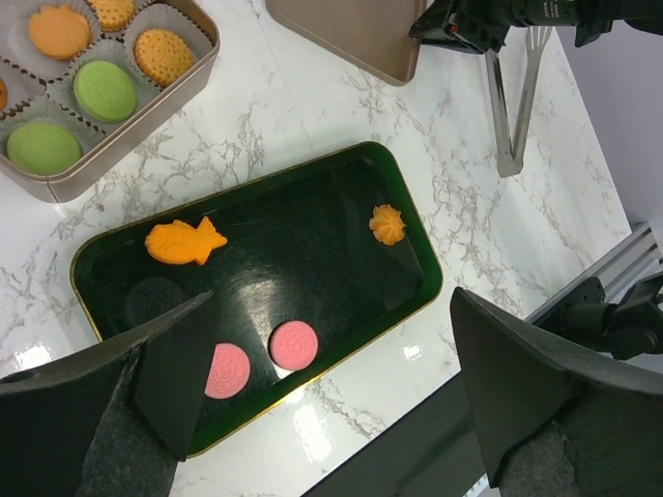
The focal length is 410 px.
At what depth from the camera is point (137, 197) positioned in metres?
0.331

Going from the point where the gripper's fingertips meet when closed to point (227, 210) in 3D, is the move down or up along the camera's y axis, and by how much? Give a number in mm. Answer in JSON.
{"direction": "up", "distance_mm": 53}

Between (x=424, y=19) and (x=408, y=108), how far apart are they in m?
0.103

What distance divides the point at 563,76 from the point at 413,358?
53.0 centimetres

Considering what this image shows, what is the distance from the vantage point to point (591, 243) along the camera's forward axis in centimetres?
61.8

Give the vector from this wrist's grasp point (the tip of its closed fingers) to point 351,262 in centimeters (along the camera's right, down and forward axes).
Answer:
(1.6, -0.6, 26.2)

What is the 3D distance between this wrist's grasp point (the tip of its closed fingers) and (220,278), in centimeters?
22.2

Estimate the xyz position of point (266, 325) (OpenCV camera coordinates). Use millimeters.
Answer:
(-63, 68, 361)

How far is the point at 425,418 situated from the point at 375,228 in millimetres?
209

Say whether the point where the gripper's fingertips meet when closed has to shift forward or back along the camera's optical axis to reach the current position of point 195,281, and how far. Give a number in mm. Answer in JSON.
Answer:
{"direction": "forward", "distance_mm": 187}

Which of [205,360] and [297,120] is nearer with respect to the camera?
[205,360]

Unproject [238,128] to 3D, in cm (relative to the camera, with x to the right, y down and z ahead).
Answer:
(-9.2, -11.3, 37.9)

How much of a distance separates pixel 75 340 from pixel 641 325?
544mm

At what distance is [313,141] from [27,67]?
0.238 metres

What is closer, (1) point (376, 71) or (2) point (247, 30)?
(2) point (247, 30)

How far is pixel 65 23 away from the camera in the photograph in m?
0.302

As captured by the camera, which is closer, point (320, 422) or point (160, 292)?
point (160, 292)

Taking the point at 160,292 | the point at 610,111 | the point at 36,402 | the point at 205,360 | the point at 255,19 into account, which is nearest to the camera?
the point at 36,402

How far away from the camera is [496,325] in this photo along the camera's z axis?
10.5 cm

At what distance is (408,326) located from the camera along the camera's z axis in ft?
1.439

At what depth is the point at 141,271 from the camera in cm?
31.9

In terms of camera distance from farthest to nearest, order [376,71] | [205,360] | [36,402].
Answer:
[376,71], [205,360], [36,402]

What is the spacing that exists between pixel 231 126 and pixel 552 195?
1.530 ft

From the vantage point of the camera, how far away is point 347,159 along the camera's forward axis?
0.423 meters

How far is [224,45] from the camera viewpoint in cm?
38.4

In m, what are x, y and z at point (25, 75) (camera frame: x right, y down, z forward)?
(-0.219, -0.122, 0.282)

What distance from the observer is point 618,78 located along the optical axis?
2.126ft
